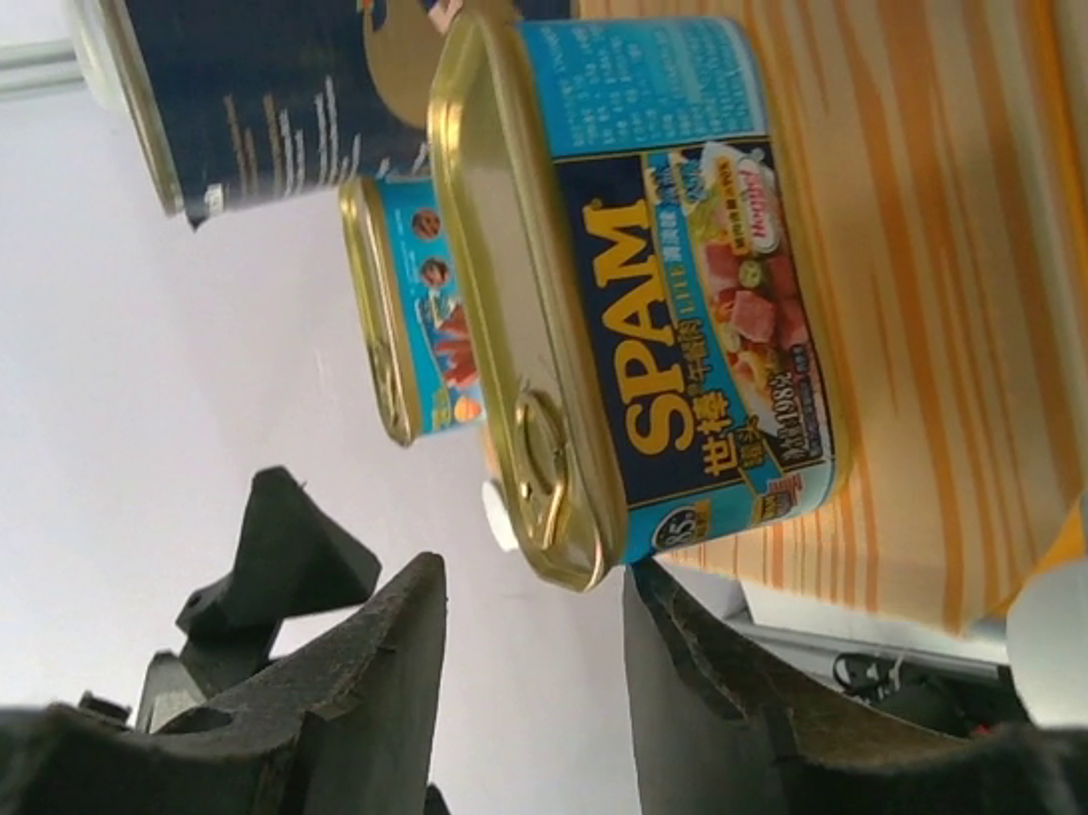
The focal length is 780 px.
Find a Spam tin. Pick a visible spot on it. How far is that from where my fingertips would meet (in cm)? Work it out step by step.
Where the fingertips would meet: pixel (532, 565), depth: about 14.9 cm
Spam tin: pixel (662, 419), depth: about 12.0 cm
Ahead = object depth - fingertip depth = 12.0 - 14.9 = -2.9 cm
Right of the fingertips: about 2.0 cm
Down from the fingertips: about -2.6 cm
Distance = sqrt(ahead^2 + right^2 + down^2) = sqrt((-2.9)^2 + 2.0^2 + (-2.6)^2) = 4.4 cm
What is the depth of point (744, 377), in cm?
12.4
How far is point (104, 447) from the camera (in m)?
0.714
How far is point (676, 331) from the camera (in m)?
0.120
